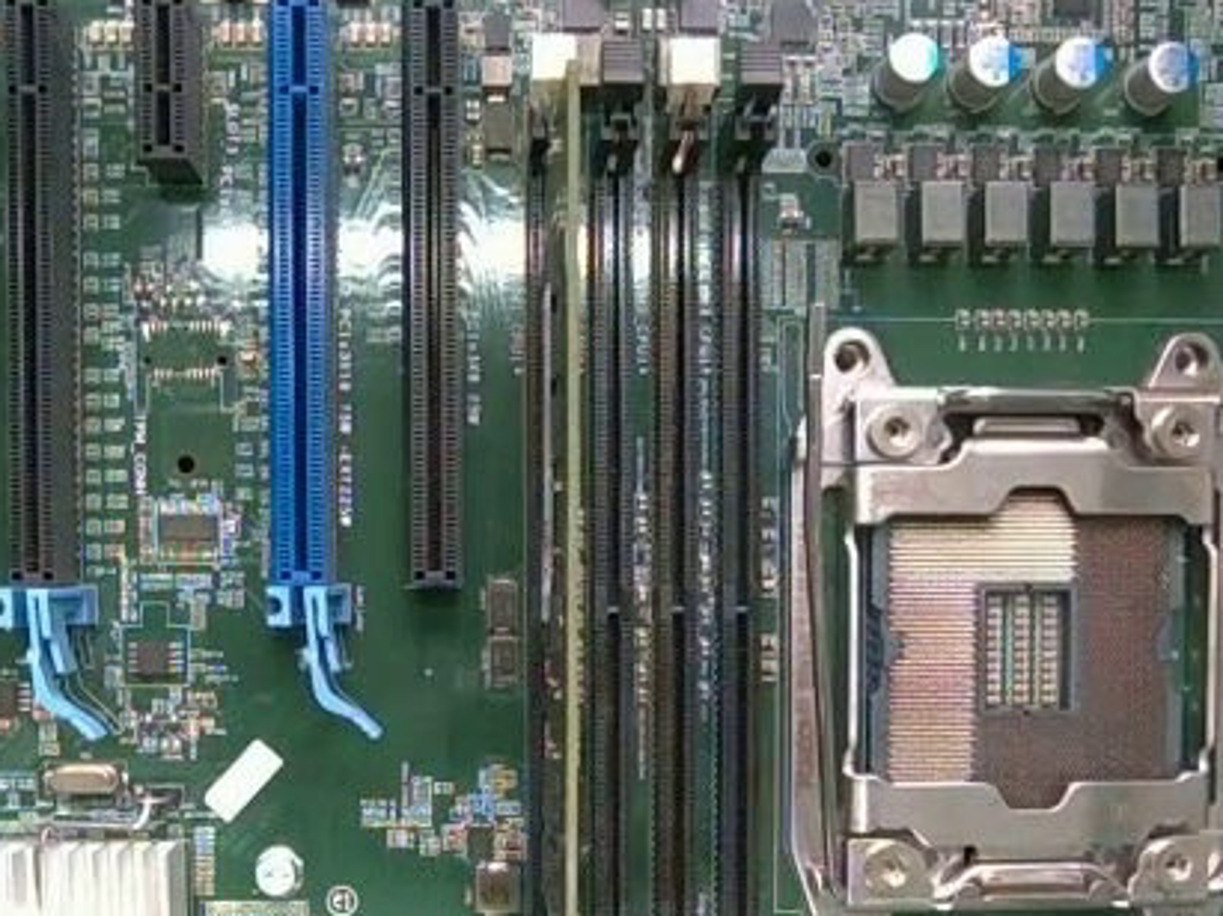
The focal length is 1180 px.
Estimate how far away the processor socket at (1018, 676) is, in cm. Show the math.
Actual size ≈ 8.2 cm
Endpoints: (1014, 393), (1023, 908)
Apparent size = sqrt((1023 - 1014)^2 + (908 - 393)^2) = 515 px
Distance = focal length * actual size / apparent size = 1180 * 8.2 / 515 = 18.8 cm
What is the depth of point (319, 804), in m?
0.189
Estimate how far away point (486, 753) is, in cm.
18.9
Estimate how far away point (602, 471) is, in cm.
18.7
